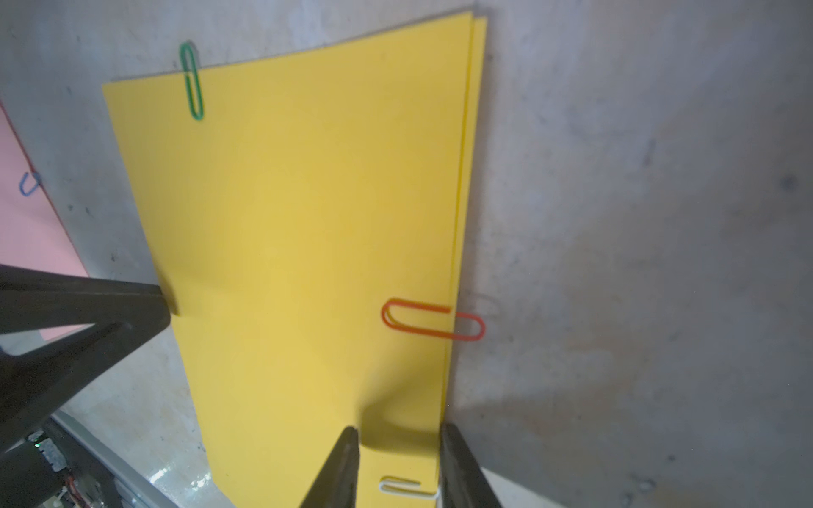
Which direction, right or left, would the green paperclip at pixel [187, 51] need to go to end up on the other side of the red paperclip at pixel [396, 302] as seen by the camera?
right
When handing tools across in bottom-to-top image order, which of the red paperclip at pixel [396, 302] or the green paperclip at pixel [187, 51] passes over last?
the green paperclip
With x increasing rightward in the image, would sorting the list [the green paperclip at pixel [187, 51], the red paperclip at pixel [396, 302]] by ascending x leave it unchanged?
yes
